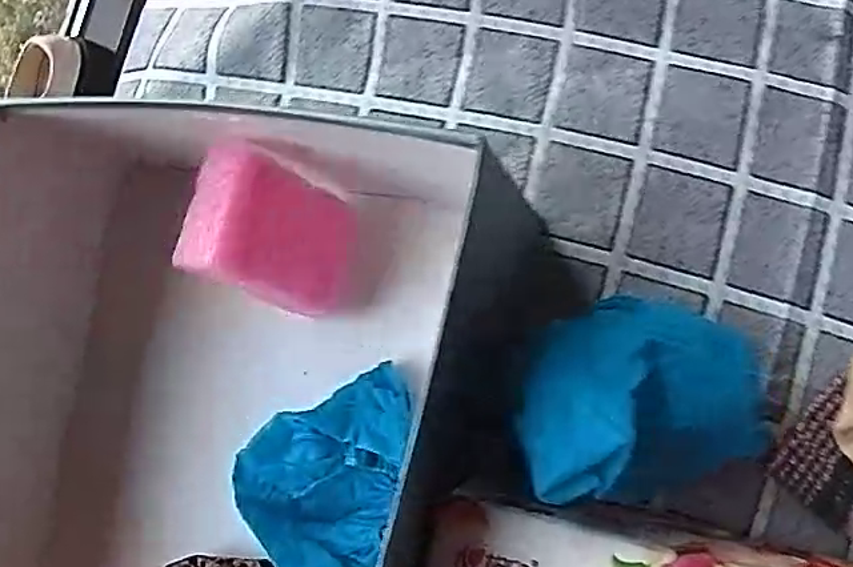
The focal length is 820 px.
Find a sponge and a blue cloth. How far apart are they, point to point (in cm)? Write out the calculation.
Sponge: pixel (272, 232), depth ≈ 29.1 cm
Blue cloth: pixel (636, 394), depth ≈ 22.3 cm
Offset across the image ≈ 12.4 cm
Depth offset = 29.1 - 22.3 = 6.8 cm
Distance = √(offset across the image² + depth offset²) = √(12.4² + 6.8²) = 14.1 cm
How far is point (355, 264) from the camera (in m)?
0.327
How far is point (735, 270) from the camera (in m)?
0.271
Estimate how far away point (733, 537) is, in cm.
26.3
